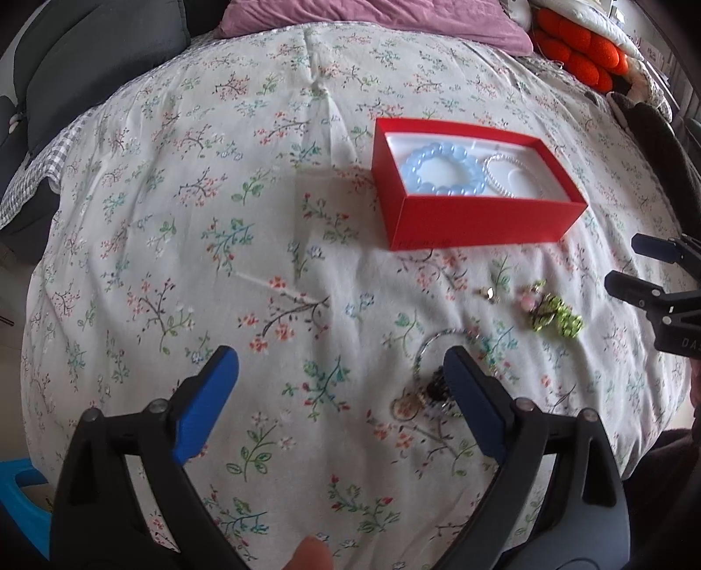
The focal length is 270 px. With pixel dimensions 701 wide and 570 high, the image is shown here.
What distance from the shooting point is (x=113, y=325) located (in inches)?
6.61

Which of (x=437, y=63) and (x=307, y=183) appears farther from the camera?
(x=437, y=63)

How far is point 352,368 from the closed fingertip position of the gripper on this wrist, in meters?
0.04

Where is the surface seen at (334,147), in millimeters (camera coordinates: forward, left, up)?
(239, 4, 123)

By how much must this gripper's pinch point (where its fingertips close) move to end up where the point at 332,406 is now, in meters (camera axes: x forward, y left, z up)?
(0.019, 0.004, -0.043)

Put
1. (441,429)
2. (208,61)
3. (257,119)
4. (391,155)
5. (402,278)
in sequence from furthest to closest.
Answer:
(208,61) > (257,119) > (402,278) > (391,155) > (441,429)

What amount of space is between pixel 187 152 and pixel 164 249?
126 mm

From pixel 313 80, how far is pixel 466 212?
279mm

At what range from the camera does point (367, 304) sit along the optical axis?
17.7cm

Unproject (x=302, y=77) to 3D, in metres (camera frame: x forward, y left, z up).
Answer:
(0.288, 0.049, 0.266)

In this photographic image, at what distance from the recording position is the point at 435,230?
6.89 inches

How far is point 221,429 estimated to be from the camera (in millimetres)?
134

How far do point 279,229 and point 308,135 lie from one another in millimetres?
118

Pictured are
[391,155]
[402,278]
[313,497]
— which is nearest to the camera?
[313,497]

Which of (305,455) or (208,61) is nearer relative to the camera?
(305,455)

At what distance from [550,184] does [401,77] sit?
0.810ft

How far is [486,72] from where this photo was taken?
308 millimetres

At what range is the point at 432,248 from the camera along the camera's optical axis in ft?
0.64

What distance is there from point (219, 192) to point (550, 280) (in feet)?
0.99

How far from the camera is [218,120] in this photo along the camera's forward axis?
26.2cm

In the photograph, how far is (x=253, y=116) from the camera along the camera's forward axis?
0.849ft

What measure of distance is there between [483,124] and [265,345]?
0.34 m

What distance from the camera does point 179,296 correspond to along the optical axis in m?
0.18

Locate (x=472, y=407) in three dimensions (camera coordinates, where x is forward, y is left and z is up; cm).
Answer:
(8.0, -4.8, -4.7)

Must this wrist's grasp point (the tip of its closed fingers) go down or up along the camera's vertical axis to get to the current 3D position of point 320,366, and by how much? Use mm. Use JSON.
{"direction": "down", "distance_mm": 20}

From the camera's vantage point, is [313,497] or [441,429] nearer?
[313,497]

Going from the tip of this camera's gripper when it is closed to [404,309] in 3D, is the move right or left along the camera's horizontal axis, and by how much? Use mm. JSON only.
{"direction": "right", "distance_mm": 44}
